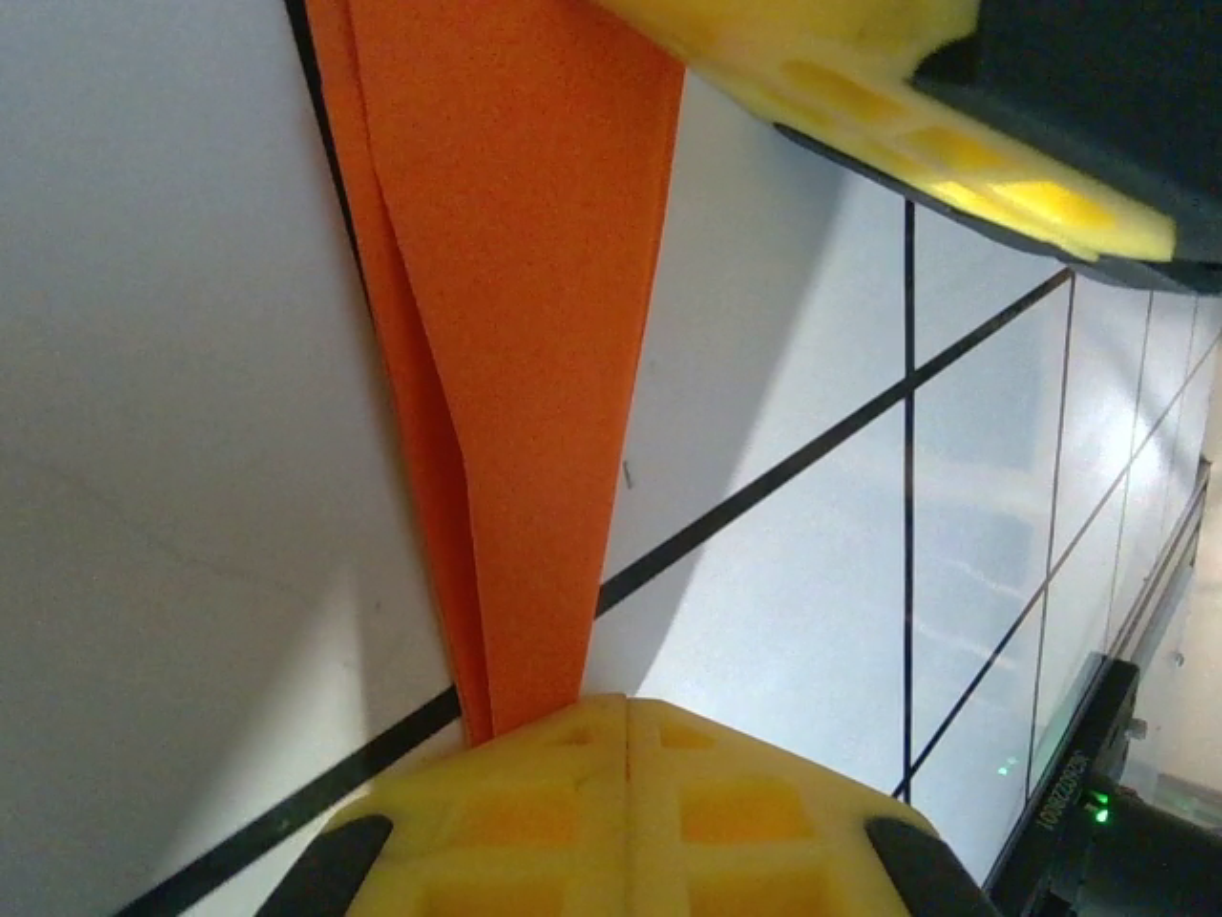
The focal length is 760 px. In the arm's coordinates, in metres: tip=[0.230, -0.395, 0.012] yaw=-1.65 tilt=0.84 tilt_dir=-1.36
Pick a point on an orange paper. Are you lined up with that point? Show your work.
Orange paper: pixel (510, 119)
Spot straight below the gripper: (601, 728)
Offset right in the image ≈ -0.014 m
Offset up in the image ≈ 0.069 m
Image right, in the arm's axes = (cos(yaw), sin(yaw)) = (cos(-1.65), sin(-1.65)) = (-0.079, -0.997)
Image up, in the arm's axes = (-sin(yaw), cos(yaw)) = (0.997, -0.079)
Move = offset right × image right + offset up × image up = -0.014 × (-0.079, -0.997) + 0.069 × (0.997, -0.079) = (0.070, 0.009) m
Goal = tip + move = (0.230, -0.395) + (0.070, 0.009) = (0.300, -0.386) m
Length of the move = √(0.070² + 0.009²) = 0.071 m
Lined up (within 0.02 m)? 0.071 ≥ 0.02, so no
